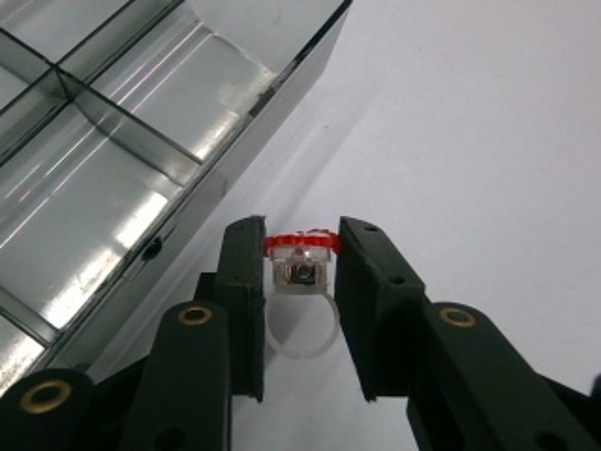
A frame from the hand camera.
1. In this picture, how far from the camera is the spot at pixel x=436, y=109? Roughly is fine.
Somewhere near 7 in.
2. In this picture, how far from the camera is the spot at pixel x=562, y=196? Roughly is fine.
Somewhere near 7 in.
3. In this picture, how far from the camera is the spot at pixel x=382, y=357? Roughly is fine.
Somewhere near 3 in.
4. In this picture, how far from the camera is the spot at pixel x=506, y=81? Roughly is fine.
Somewhere near 7 in.
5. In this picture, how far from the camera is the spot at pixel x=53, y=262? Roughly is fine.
Somewhere near 5 in.
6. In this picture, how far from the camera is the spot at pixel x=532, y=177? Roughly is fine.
Somewhere near 7 in.
